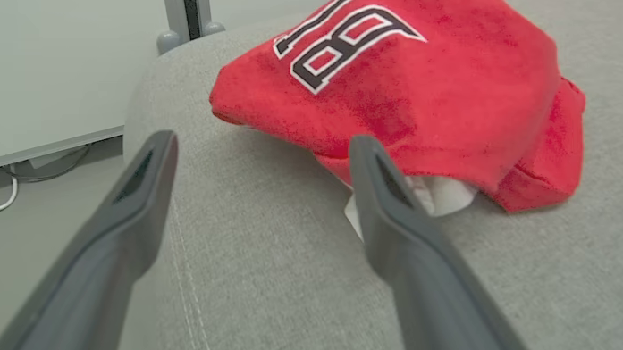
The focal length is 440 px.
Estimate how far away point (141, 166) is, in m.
0.093
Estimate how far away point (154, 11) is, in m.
0.695
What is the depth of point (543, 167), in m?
0.214
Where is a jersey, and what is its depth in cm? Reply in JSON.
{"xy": [414, 72], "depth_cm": 17.8}
